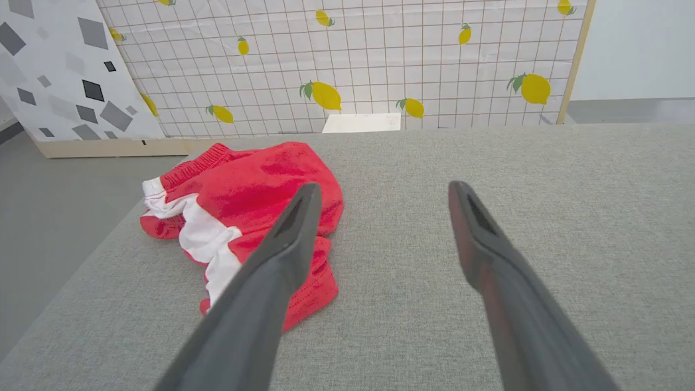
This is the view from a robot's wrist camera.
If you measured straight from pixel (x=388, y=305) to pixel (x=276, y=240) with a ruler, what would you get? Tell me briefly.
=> 17.4 cm
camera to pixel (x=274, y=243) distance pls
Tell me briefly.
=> Roughly 8.5 cm.
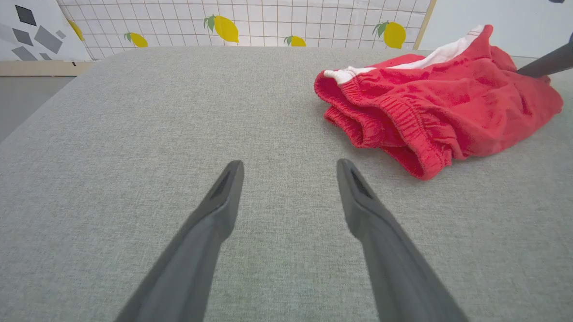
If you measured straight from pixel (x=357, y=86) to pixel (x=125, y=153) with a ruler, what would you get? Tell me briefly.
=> 21.5 cm
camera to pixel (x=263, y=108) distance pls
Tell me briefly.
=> Roughly 24.5 cm.
